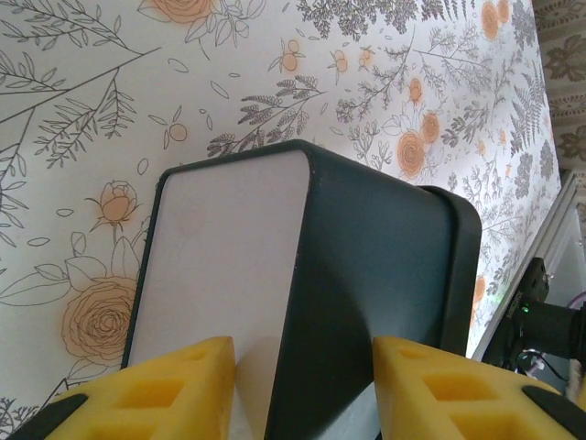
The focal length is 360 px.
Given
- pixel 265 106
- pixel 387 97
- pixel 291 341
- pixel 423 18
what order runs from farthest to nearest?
pixel 423 18 > pixel 387 97 > pixel 265 106 > pixel 291 341

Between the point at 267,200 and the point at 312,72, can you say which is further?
the point at 312,72

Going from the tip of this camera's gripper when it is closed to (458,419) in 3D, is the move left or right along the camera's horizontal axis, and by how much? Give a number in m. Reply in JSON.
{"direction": "right", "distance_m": 0.025}

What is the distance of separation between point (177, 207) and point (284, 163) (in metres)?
0.08

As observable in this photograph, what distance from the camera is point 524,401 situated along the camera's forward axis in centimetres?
6.0

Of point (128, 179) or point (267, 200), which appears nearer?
point (267, 200)

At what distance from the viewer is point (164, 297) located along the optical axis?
0.485 feet

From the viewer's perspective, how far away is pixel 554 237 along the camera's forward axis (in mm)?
565

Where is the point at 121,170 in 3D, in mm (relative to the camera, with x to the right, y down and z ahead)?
(-83, -24, 168)

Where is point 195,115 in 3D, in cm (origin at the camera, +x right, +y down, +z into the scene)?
(-5.4, -5.6, 19.0)

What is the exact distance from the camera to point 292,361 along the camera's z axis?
8.4 centimetres

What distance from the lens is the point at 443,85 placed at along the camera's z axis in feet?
1.12

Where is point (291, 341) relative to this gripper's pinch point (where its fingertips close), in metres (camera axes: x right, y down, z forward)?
(-0.003, -0.006, -0.010)

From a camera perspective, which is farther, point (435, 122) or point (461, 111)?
point (461, 111)

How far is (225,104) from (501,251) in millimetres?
398

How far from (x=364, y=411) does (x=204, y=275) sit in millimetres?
66

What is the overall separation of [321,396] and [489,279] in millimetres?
406

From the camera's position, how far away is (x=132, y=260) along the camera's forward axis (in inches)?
6.82

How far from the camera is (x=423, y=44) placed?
12.51 inches

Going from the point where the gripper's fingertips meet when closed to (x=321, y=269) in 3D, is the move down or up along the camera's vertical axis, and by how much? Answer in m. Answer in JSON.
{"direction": "up", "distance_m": 0.022}

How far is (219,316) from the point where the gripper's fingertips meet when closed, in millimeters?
31

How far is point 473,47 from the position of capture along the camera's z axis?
14.81 inches

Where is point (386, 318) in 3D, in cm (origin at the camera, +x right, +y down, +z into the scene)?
(2.7, 2.9, 10.6)

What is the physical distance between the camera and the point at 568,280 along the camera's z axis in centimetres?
62.7

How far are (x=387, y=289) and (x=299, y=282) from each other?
0.109ft

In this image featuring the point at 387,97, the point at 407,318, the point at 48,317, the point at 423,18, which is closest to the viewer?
the point at 407,318

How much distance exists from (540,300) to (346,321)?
1.793 feet
